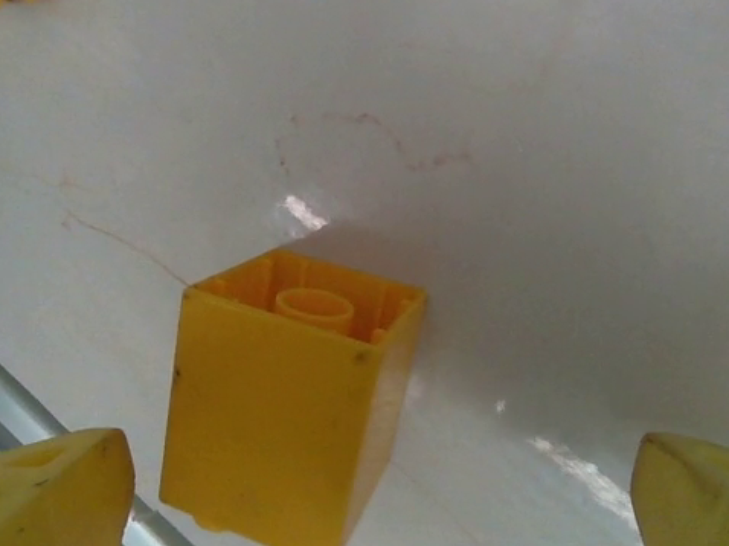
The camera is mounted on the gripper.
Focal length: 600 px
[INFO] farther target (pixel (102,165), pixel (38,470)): Pixel (102,165)
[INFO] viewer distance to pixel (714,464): 8 centimetres
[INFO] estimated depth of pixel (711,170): 9 centimetres
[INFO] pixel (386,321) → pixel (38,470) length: 6 centimetres
